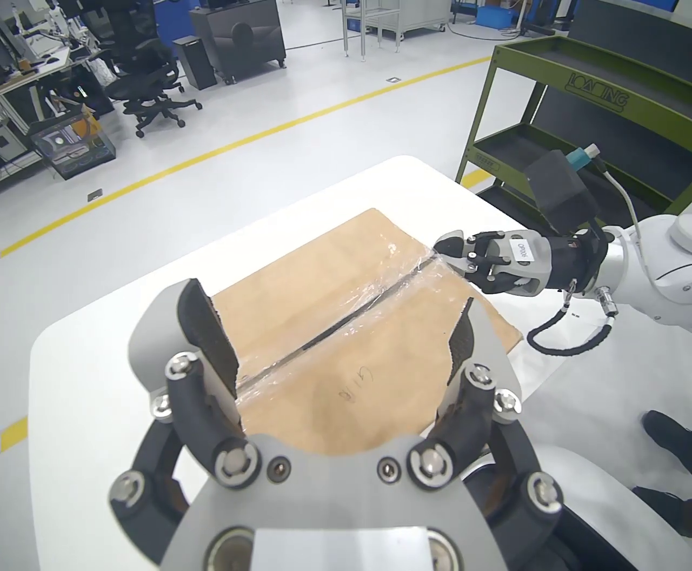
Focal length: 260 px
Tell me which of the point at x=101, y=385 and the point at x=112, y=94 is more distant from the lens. the point at x=112, y=94
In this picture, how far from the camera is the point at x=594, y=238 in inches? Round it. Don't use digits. ten inches
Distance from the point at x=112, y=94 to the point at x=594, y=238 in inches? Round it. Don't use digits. one hundred thirty-seven inches
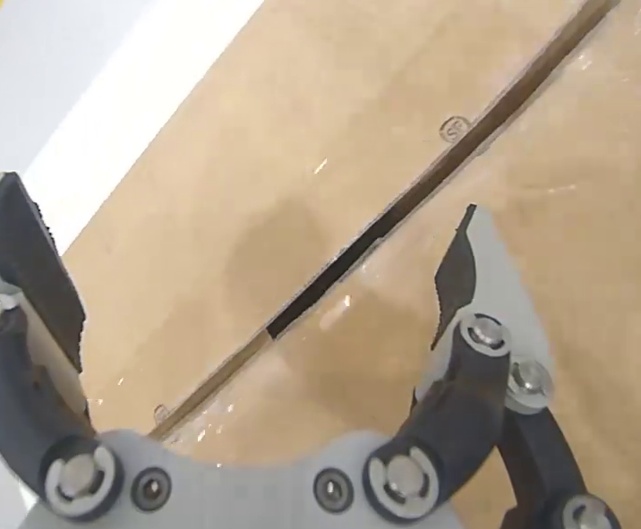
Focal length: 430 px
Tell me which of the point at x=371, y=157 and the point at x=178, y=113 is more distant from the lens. the point at x=178, y=113
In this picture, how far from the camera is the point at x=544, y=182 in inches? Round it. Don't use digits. six inches
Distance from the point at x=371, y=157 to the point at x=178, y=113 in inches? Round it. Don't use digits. four inches
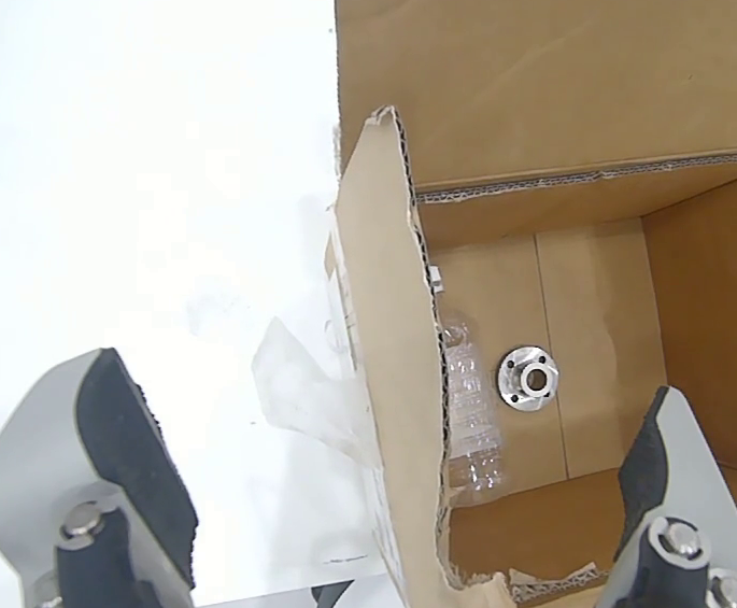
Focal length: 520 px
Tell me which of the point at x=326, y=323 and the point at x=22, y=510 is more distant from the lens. the point at x=326, y=323
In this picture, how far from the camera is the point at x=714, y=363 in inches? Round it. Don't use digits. sixteen inches
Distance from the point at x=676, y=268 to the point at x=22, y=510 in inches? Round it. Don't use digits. nineteen inches
